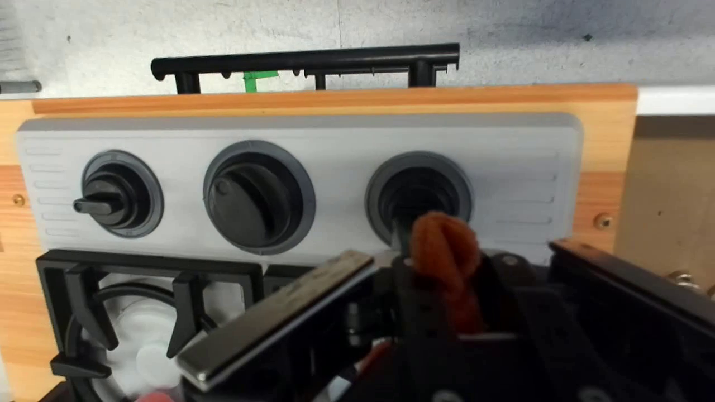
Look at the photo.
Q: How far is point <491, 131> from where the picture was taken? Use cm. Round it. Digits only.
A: 17
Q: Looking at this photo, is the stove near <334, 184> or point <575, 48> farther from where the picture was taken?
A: point <575, 48>
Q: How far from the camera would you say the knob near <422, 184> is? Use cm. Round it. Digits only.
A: 18
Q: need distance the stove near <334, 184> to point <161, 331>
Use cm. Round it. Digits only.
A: 14
